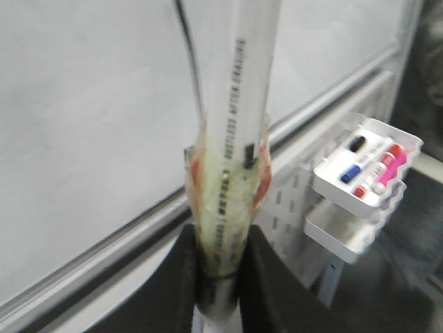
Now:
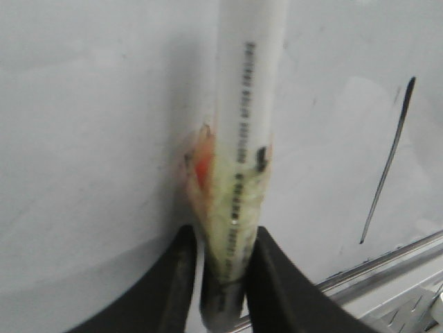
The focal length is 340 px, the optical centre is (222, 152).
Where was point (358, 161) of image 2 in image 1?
[171, 79]
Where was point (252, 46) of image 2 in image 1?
moved
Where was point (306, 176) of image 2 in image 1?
[123, 103]
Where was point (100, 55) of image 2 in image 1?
out of view
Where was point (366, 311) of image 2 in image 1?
hidden
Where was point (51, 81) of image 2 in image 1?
out of view
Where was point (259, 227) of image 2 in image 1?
on the gripper
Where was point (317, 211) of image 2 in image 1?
[151, 130]
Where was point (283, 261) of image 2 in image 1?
on the gripper
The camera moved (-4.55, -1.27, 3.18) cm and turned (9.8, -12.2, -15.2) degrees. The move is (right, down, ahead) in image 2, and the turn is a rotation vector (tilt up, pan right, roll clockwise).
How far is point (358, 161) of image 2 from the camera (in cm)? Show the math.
Same point in image 1: (171, 79)
Lens distortion: small
With the camera's turn undone = (171, 79) rotated by (-9.8, 12.2, 15.2) degrees = (256, 137)
Shift in x = 256 - 358 = -102 px
Pixels from centre = 256 - 222 = 34 px
Depth = (focal length * move right - pixels from centre * move ahead) / shift = (340 * (-4.55) - 34 * 3.18) / (-102) = (-1547 - 108.12) / (-102) = -1655.12 / (-102) = 16.2 cm
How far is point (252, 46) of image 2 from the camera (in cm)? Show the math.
Same point in image 1: it moved, so can't triangulate
Estimated depth ~ 7.9 cm
